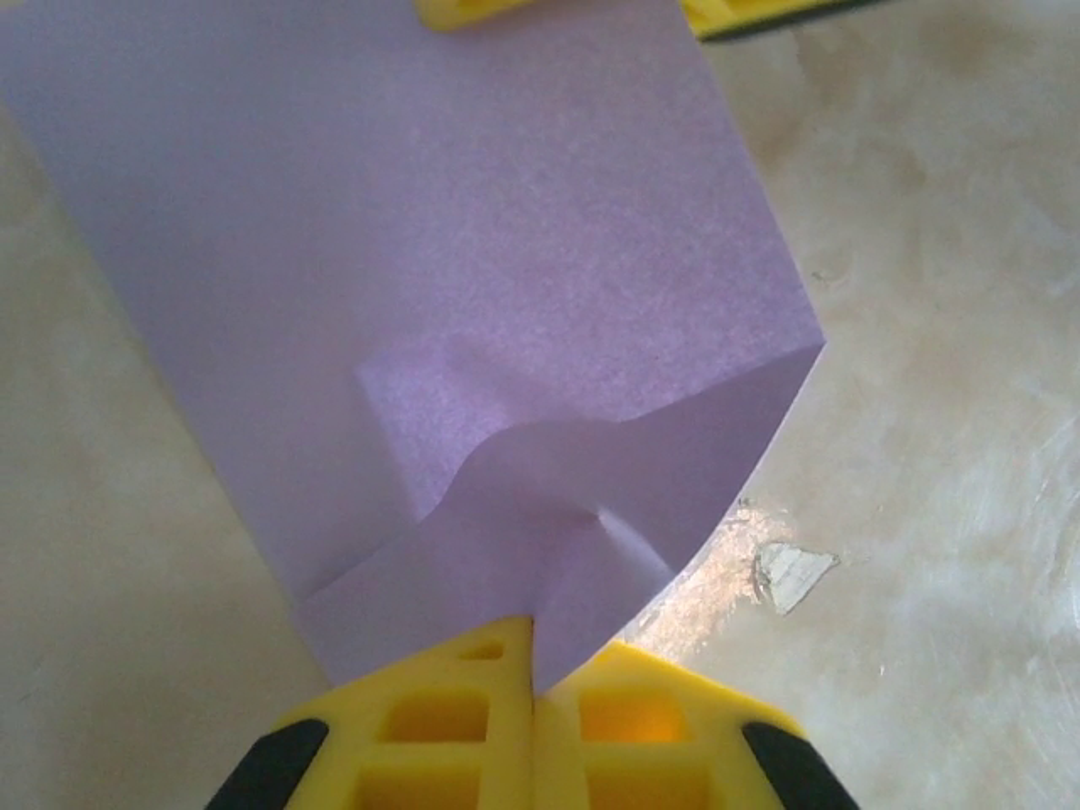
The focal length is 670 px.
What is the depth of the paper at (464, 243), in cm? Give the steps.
Actual size: about 12.0 cm
Edges: (179, 403), (719, 101)
Size in pixels = sqrt((719 - 179)^2 + (403 - 101)^2) = 619 px
Depth = focal length * actual size / size in pixels = 670 * 12.0 / 619 = 13.0 cm
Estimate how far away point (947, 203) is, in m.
0.147
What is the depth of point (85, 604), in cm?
10.2
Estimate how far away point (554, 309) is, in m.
0.127
